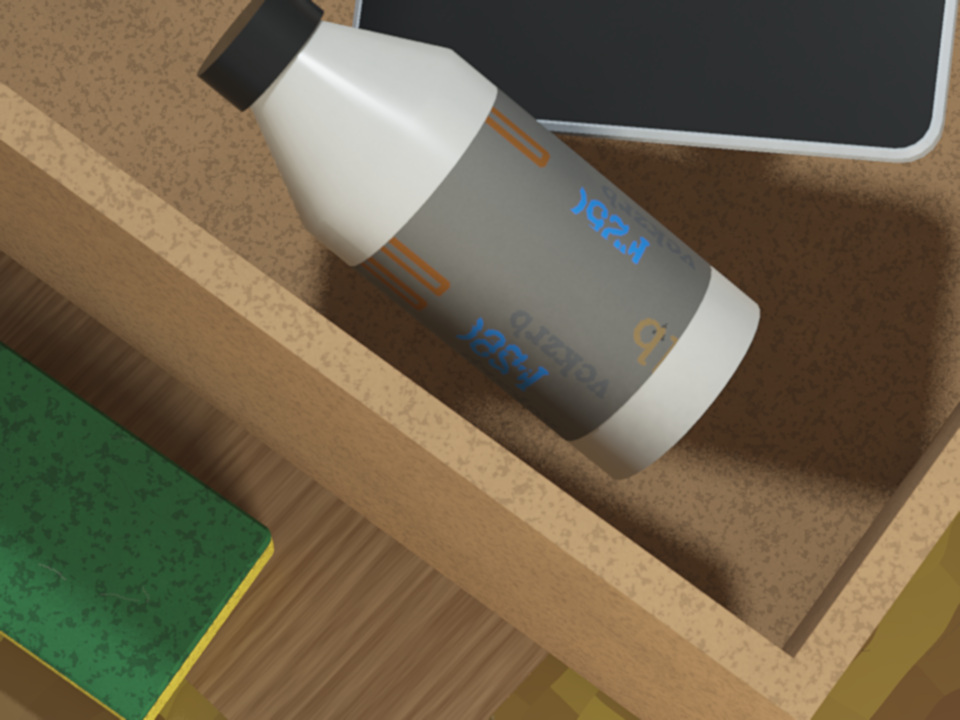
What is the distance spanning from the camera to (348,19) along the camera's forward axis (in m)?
0.953

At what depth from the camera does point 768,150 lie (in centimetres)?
80.2

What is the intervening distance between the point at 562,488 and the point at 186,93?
0.493 ft

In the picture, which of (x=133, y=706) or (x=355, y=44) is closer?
(x=355, y=44)

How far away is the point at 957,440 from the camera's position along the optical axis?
2.504 feet

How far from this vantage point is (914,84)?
791 mm

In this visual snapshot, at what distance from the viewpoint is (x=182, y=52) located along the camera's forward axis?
0.950 metres

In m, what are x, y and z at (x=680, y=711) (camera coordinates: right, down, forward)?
(0.050, 0.087, 0.857)

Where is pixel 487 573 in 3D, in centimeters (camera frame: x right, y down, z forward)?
(0.2, 5.4, 86.8)

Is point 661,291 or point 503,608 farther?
point 503,608

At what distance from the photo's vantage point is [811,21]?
79.9 centimetres

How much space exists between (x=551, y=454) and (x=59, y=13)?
183mm

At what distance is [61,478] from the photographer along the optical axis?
90.3 centimetres

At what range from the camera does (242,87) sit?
776 mm

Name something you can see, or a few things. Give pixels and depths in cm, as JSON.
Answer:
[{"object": "bottle", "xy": [488, 230], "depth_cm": 77.3}]

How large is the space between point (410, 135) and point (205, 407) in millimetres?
187

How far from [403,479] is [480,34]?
10.7 centimetres
